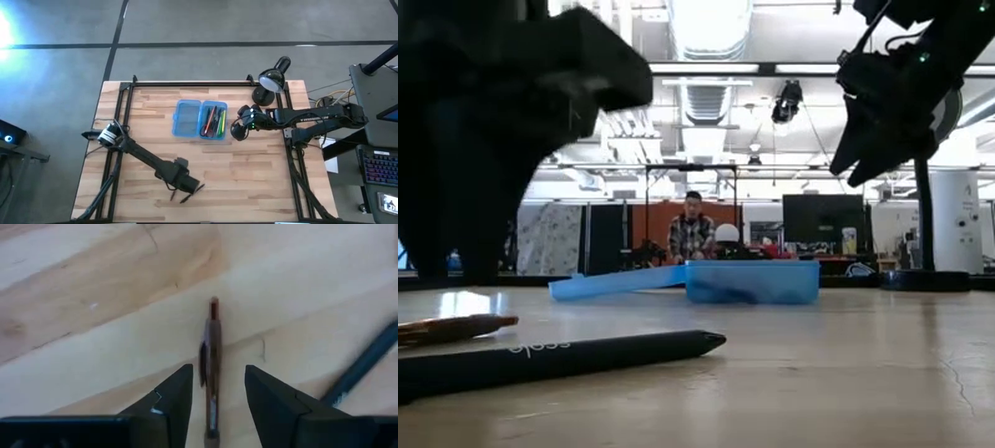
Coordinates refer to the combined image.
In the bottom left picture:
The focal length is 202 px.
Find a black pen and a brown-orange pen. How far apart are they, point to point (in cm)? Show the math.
Black pen: at (367, 358), depth ≈ 14.2 cm
Brown-orange pen: at (212, 348), depth ≈ 13.7 cm
Offset in the image plane ≈ 11.1 cm
Depth offset = 14.2 − 13.7 = 0.5 cm
Straight-line distance = √(offset in the image plane² + depth offset²) = √(11.1² + 0.5²) = 11.1 cm
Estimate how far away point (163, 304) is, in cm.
13.3
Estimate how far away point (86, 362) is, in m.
0.14
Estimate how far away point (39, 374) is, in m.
0.15
